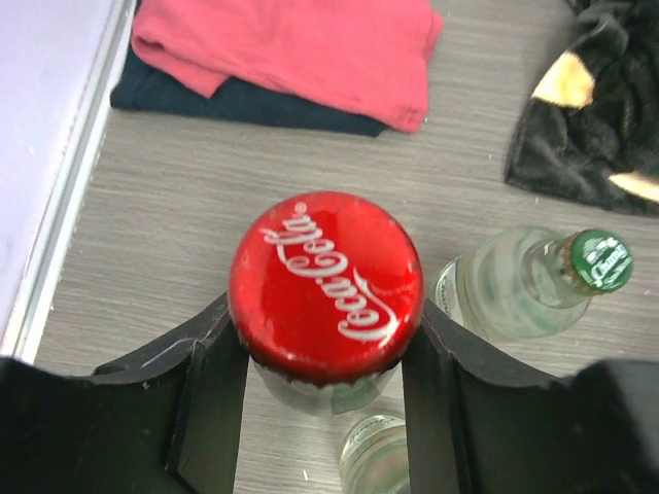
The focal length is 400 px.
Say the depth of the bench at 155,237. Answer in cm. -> 33.5 cm.
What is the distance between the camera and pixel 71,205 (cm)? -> 34.4 cm.
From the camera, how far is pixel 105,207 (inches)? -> 13.4 in.
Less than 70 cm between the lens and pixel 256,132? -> Yep.
